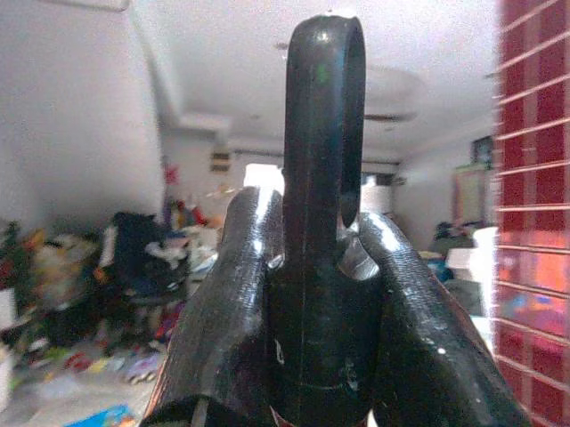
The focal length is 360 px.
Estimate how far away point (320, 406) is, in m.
0.07
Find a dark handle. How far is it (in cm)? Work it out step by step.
Pixel: (337, 142)
Endpoints: (320, 258), (327, 17)
Size in the image = √((327 - 320)² + (258 - 17)²) = 241 px
Actual size ≈ 4.3 cm
Distance from the camera = focal length · actual size / size in the image = 360 · 4.3 / 241 = 6.4 cm
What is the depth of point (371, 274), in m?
0.07
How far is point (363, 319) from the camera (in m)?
0.06
